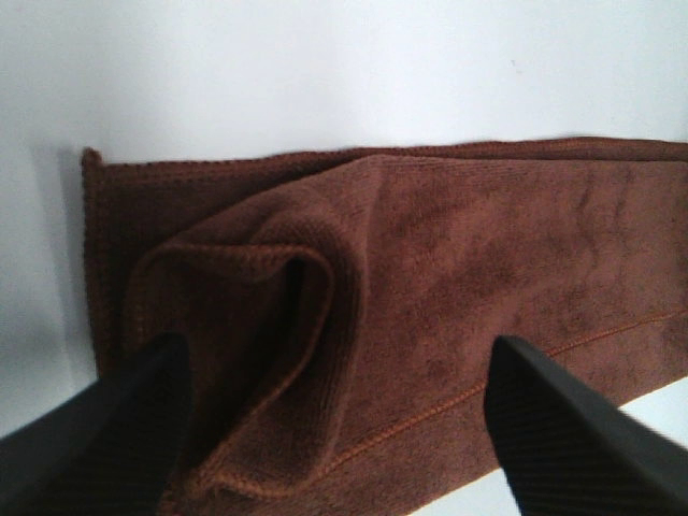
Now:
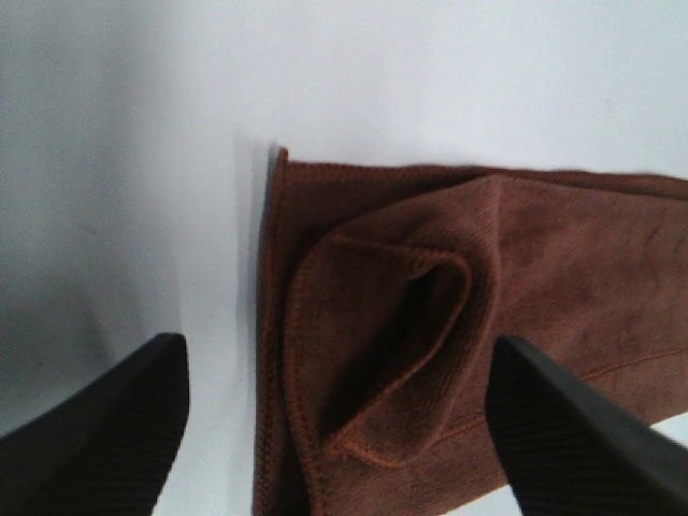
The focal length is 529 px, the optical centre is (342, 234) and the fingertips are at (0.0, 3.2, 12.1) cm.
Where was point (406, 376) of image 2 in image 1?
[275, 392]
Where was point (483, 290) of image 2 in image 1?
[346, 283]
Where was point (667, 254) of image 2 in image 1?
[605, 220]
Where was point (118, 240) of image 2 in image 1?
out of view
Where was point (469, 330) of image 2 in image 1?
[339, 330]
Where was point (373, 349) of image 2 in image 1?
[246, 365]
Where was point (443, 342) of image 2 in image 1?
[315, 347]
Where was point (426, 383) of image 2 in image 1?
[305, 396]
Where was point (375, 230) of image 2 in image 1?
[219, 231]
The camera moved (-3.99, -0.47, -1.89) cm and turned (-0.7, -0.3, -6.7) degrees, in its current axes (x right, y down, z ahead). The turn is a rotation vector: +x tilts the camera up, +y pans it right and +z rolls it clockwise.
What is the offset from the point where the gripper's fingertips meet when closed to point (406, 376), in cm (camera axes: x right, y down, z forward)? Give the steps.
In image 1: (275, 392)
Lens distortion: small
Corrected for the turn = (275, 392) rotated by (0.7, 0.3, 6.7) degrees = (261, 376)
Disparity in x = 261 − 406 = -145 px
Pixels from centre = 261 − 342 = -81 px
Depth = (focal length × move right − pixels from centre × move ahead) / disparity = (529 × (-3.99) − (-81) × (-1.89)) / (-145) = (-2110.71 − 153.09) / (-145) = -2263.8 / (-145) = 15.6 cm
Right of the camera = (x − centre x) × depth / focal length = (406 − 342) × 15.6 / 529 = 1.9 cm
Down from the camera = (y − centre y) × depth / focal length = (376 − 234) × 15.6 / 529 = 4.2 cm
Offset = (right, down, depth) − fingertips = (1.9, 4.2, 15.6) − (0.0, 3.2, 12.1) = (1.9, 1.0, 3.5) cm
Is that point where the fingertips would close? no
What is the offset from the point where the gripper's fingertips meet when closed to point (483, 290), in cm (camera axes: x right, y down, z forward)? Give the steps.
In image 1: (346, 283)
Lens distortion: small
Corrected for the turn = (346, 283) rotated by (0.7, 0.3, 6.7) degrees = (343, 277)
Disparity in x = 343 − 483 = -140 px
Pixels from centre = 343 − 342 = 1 px
Depth = (focal length × move right − pixels from centre × move ahead) / disparity = (529 × (-3.99) − 1 × (-1.89)) / (-140) = (-2110.71 − (-1.89)) / (-140) = -2108.82 / (-140) = 15.1 cm
Right of the camera = (x − centre x) × depth / focal length = (483 − 342) × 15.1 / 529 = 4.0 cm
Down from the camera = (y − centre y) × depth / focal length = (290 − 234) × 15.1 / 529 = 1.6 cm
Offset = (right, down, depth) − fingertips = (4.0, 1.6, 15.1) − (0.0, 3.2, 12.1) = (4.0, -1.6, 3.0) cm
Is that point where the fingertips would close? no
